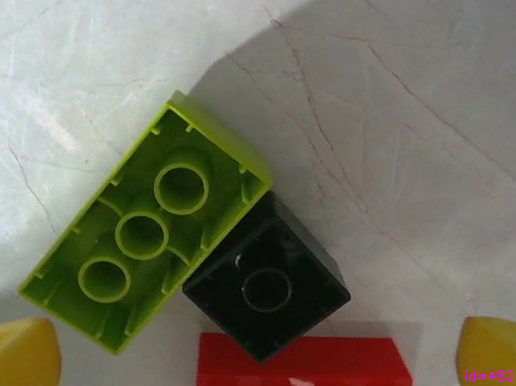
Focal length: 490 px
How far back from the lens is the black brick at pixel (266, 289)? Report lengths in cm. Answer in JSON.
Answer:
{"estimate_cm": 12.8}
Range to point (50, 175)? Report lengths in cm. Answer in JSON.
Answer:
{"estimate_cm": 13.5}
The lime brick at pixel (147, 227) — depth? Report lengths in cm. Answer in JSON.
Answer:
{"estimate_cm": 12.7}
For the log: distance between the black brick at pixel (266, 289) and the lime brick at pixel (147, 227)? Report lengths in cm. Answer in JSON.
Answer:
{"estimate_cm": 3.5}
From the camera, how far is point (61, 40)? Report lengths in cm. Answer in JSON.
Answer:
{"estimate_cm": 12.3}
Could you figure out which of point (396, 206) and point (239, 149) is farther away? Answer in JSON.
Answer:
{"estimate": "point (396, 206)"}
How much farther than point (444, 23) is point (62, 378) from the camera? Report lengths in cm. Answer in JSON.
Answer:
{"estimate_cm": 3.2}
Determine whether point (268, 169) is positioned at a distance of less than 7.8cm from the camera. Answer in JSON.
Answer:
{"estimate": false}
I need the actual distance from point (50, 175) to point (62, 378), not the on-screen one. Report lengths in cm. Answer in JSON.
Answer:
{"estimate_cm": 7.0}
